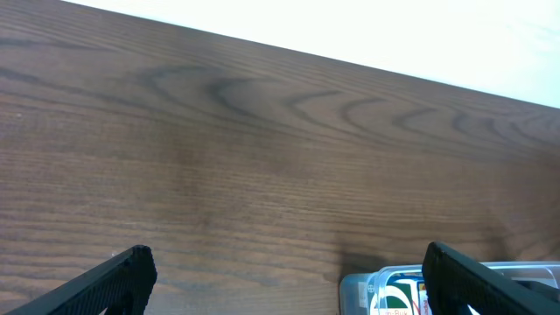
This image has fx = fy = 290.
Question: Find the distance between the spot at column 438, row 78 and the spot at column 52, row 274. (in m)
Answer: 0.652 metres

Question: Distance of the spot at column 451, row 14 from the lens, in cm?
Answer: 40.9 centimetres

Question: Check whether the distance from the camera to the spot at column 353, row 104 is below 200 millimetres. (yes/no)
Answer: no

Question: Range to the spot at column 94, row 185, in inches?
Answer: 12.1 inches

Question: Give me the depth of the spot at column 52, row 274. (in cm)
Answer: 26.9 centimetres

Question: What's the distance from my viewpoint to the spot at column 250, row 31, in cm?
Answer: 42.7 centimetres

